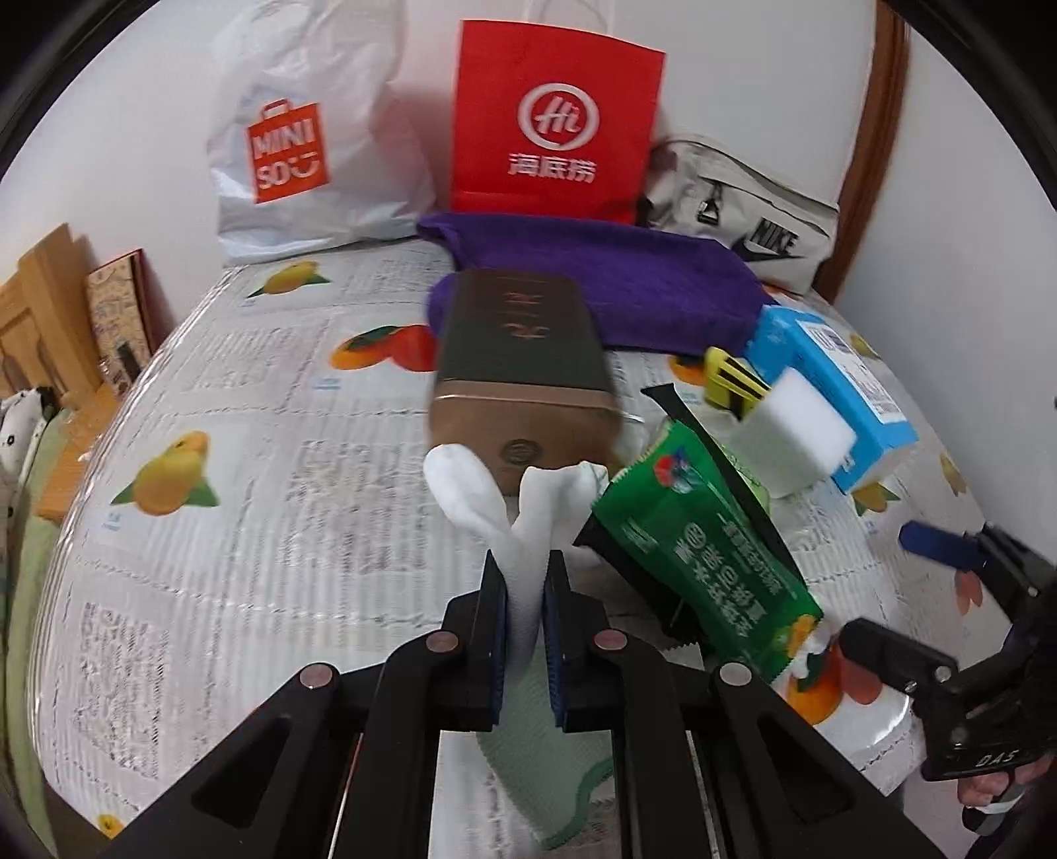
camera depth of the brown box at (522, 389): 158 millimetres.
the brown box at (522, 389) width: 74 millimetres.
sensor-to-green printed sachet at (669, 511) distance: 137 millimetres.
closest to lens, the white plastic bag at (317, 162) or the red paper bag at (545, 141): The white plastic bag.
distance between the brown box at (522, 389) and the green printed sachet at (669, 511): 73 millimetres.
